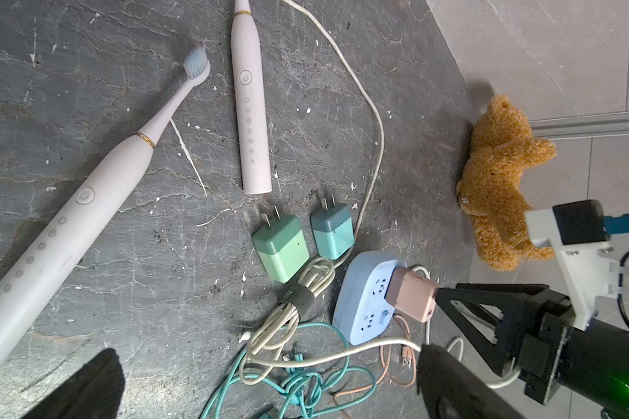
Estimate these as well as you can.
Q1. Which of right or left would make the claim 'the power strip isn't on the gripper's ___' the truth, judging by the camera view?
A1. left

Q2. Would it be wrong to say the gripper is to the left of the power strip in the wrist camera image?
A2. no

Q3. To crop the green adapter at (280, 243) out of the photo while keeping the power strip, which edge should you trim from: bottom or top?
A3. top

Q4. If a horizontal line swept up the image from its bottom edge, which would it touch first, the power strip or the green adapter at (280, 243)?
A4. the power strip

